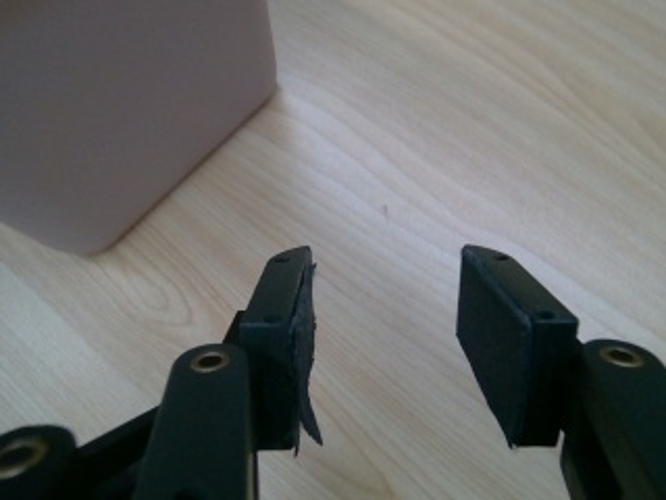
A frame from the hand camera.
Query: Depth of the spot at (361, 163) from the viewer in cm? Number only.
Result: 23.8
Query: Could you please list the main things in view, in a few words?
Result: Black gripper jaws, a pinkish-grey box-like object, a light wood-grain surface
Query: The spot at (642, 90) and the spot at (109, 436): which one is nearer to the camera?
Result: spot at (109, 436)
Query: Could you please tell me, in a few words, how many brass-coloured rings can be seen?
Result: Three brass-coloured rings
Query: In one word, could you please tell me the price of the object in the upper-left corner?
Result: Unknown
Query: Of the pink box seen at (86, 115) and the spot at (213, 257), which one is farther from the camera?
Result: spot at (213, 257)
Query: Can you tell how far the spot at (78, 278) is from the camera in cm? Number only.
Result: 22.1
